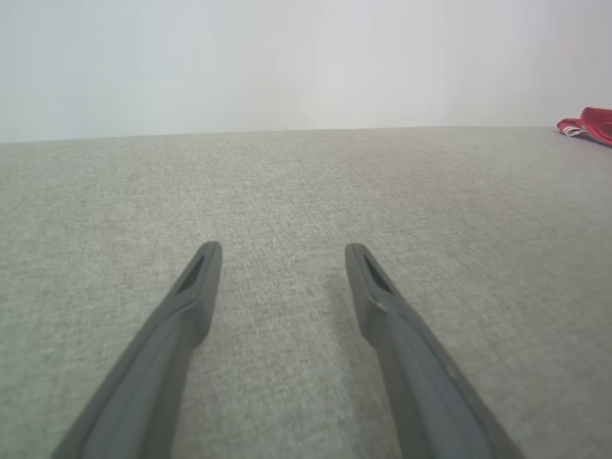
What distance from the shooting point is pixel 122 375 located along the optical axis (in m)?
0.058

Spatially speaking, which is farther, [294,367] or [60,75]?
[60,75]

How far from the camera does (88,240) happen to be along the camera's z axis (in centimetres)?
11.2

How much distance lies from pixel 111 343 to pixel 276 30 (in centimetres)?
43.8

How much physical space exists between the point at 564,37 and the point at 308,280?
78.9cm

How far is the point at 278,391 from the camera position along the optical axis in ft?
0.258

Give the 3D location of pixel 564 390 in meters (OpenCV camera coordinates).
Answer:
(0.077, 0.048, 0.095)

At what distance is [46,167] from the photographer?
0.160m

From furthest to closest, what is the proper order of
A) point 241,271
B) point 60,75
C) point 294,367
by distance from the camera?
point 60,75, point 241,271, point 294,367

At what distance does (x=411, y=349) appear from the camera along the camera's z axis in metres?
0.074

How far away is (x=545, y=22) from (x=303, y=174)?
664 mm

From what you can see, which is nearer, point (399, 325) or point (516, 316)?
point (399, 325)

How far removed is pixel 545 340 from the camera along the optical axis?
0.109 m

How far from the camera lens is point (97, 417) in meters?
0.050

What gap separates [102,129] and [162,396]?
428 millimetres

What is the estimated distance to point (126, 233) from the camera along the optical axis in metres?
0.118

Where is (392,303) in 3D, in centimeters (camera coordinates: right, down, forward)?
(2.3, 2.0, 8.7)

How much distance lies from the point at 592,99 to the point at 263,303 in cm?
96.2

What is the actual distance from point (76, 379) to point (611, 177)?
0.380 meters

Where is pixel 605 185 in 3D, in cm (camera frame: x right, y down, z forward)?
(22.7, -3.4, 25.1)

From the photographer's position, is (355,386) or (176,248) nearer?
(355,386)

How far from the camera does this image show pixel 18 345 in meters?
0.074

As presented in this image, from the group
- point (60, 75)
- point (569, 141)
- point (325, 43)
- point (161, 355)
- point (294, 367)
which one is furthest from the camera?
point (325, 43)
